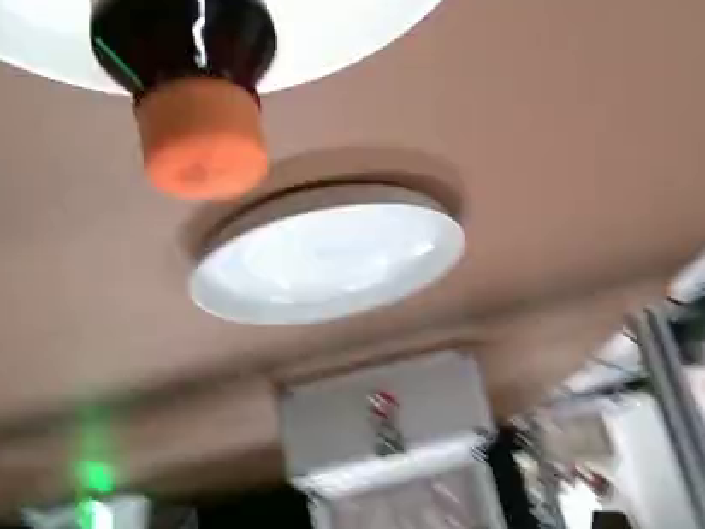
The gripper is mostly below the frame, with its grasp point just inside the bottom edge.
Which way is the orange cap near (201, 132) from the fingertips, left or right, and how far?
left: 4.1cm
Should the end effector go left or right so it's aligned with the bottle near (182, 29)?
left
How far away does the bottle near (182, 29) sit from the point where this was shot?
13.7cm
